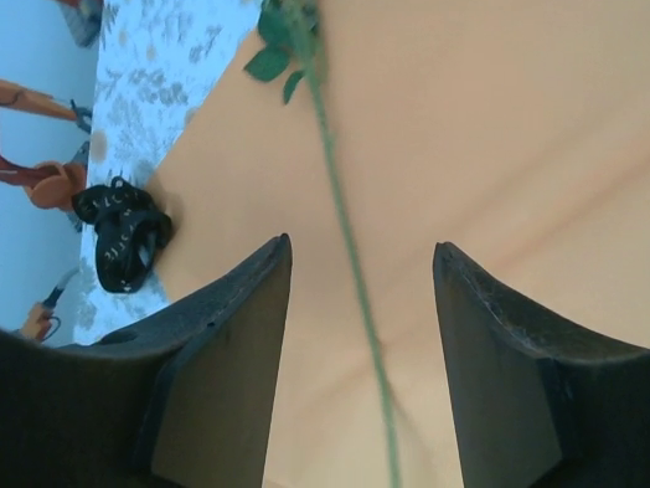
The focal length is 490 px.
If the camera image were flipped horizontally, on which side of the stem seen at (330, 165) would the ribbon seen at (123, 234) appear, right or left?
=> right
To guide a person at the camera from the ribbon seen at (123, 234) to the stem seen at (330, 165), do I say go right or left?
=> right
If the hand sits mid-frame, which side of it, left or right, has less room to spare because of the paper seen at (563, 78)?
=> right
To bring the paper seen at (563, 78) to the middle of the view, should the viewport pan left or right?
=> right
